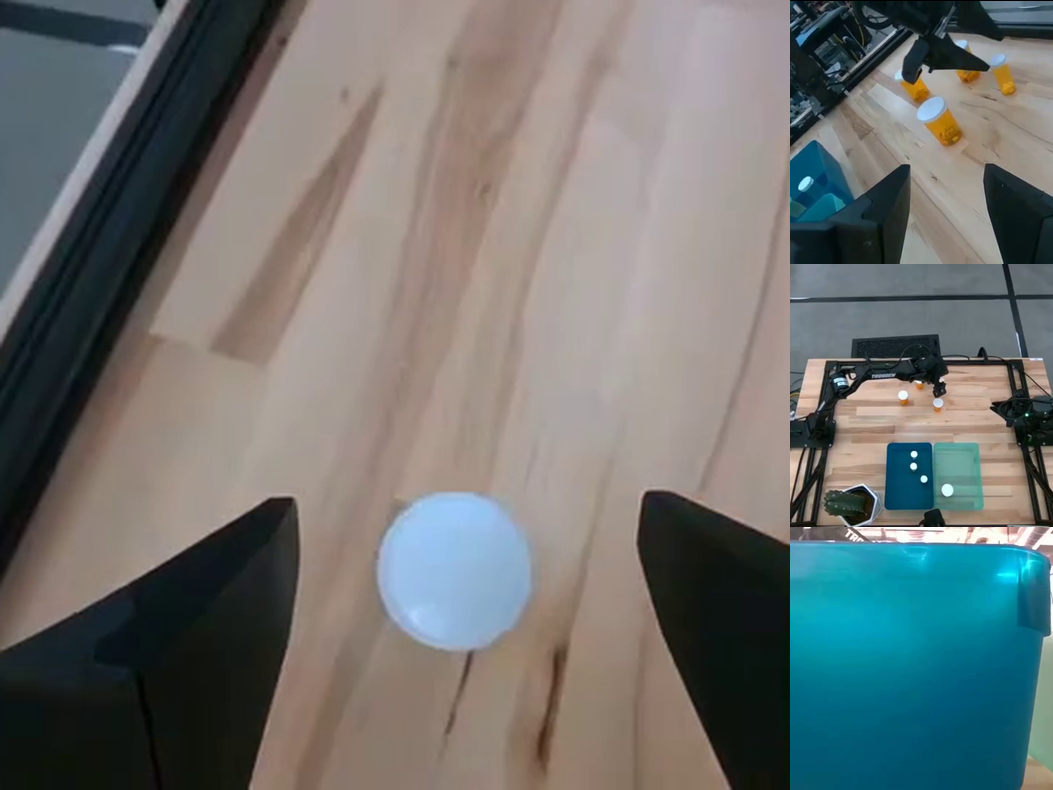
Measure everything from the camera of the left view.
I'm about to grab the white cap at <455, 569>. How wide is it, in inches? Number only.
1.0
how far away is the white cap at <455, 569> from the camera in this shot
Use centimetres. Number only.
11.6
